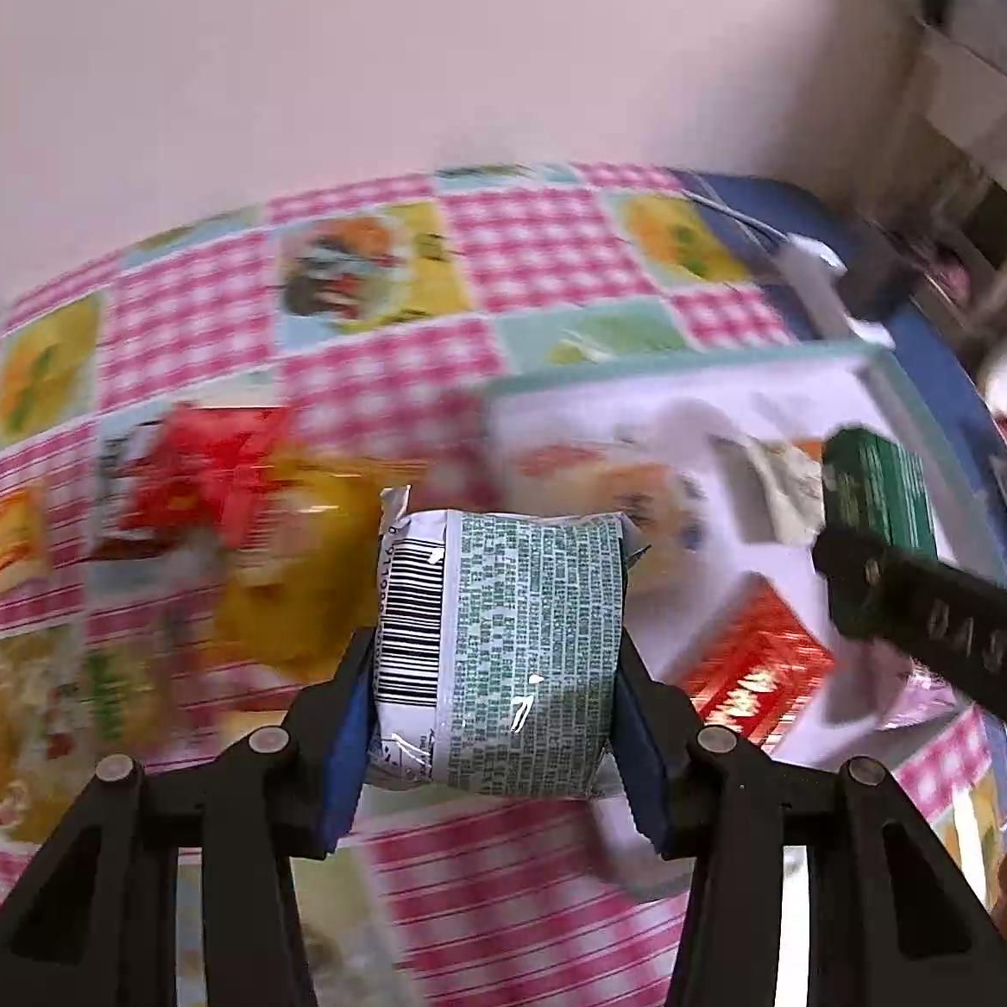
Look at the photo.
How wide is the pale green snack pack at (x=500, y=614), for grasping purposes? Round it. About 0.05 m
